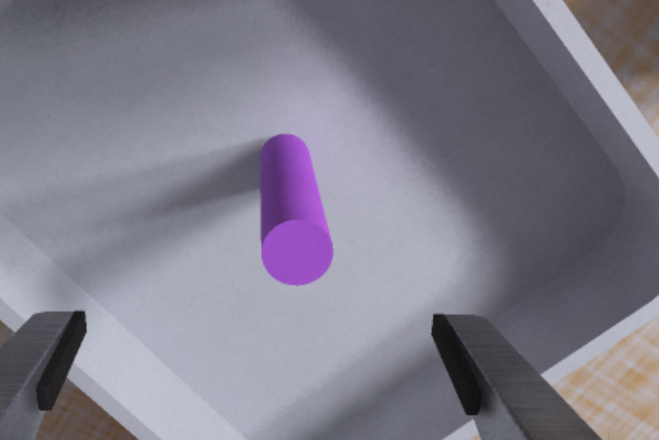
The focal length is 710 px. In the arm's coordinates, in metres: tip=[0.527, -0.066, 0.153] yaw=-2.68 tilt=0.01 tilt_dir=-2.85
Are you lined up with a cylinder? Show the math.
Cylinder: at (291, 214)
Where the gripper would land: (257, 145)
Error right in the image ~ 0.008 m
Error up in the image ~ 0.004 m
Image right, in the arm's axes = (cos(yaw), sin(yaw)) = (cos(-2.68), sin(-2.68)) = (-0.895, -0.445)
Image up, in the arm's axes = (-sin(yaw), cos(yaw)) = (0.445, -0.895)
Move = error right * image right + error up * image up = 0.008 * (-0.895, -0.445) + 0.004 * (0.445, -0.895) = (-0.005, -0.007) m
New position = tip + move = (0.527, -0.066) + (-0.005, -0.007) = (0.522, -0.073) m
Length of the move = sqrt((-0.005)**2 + (-0.007)**2) = 0.009 m
Lined up (within 0.02 m)? 0.009 < 0.02, so yes
